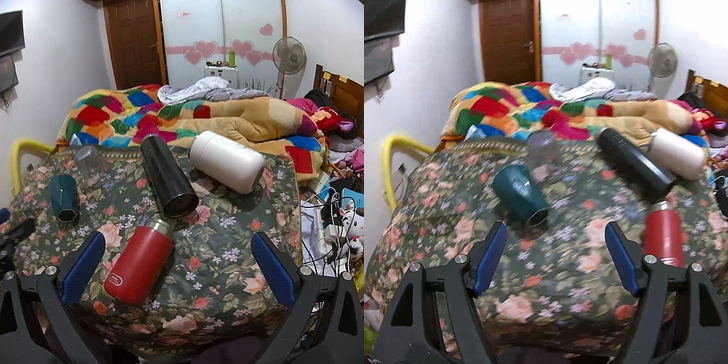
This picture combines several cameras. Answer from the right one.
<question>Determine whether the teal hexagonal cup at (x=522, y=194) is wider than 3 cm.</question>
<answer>yes</answer>
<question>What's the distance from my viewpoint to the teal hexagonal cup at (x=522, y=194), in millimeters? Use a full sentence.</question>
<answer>In camera coordinates, the teal hexagonal cup at (x=522, y=194) has a depth of 235 mm.</answer>
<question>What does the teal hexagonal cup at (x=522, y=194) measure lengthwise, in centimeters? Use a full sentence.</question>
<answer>The maximum extent of the teal hexagonal cup at (x=522, y=194) is roughly 9.8 cm.</answer>
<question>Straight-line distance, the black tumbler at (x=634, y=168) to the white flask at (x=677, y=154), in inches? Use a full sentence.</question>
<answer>The distance separating the black tumbler at (x=634, y=168) and the white flask at (x=677, y=154) is roughly 4.6 in.</answer>
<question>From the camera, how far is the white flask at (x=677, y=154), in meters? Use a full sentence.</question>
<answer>The camera sees the white flask at (x=677, y=154) at a depth of 0.291 m.</answer>
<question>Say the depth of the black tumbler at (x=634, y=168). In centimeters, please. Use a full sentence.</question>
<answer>The distance between the lens and the black tumbler at (x=634, y=168) is 28.8 cm.</answer>
